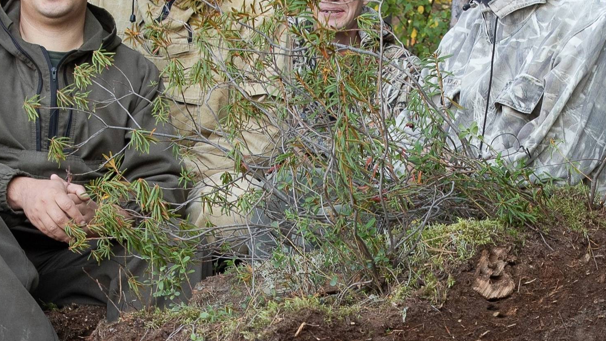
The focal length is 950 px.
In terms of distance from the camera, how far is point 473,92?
3.66m

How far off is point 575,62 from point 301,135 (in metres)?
1.06

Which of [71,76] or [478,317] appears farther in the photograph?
[71,76]

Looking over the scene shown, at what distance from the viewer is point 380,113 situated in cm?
293

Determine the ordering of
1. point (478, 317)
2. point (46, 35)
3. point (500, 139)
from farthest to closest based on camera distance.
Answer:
point (46, 35) → point (500, 139) → point (478, 317)

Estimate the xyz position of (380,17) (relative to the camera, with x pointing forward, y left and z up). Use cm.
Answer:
(294, -24, 48)

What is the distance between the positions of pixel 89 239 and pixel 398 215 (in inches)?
48.4

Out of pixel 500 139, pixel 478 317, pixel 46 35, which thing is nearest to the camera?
pixel 478 317

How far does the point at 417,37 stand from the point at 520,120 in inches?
197

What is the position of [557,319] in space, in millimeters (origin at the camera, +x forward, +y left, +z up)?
(2872, -776, -454)

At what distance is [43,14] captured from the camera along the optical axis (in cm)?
404

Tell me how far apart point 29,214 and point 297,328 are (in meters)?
1.33

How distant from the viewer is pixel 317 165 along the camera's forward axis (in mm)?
3059

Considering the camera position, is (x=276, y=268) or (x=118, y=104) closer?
(x=276, y=268)

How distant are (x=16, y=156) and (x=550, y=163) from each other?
2066 mm

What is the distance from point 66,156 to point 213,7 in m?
0.75

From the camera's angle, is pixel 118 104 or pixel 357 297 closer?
pixel 357 297

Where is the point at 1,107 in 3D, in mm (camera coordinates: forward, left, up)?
(3882, 1197, 255)

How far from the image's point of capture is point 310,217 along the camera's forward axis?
3.04m

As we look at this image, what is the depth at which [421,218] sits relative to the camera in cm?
310

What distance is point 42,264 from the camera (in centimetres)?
392

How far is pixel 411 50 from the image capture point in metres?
8.25

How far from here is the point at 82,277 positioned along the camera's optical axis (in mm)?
3932
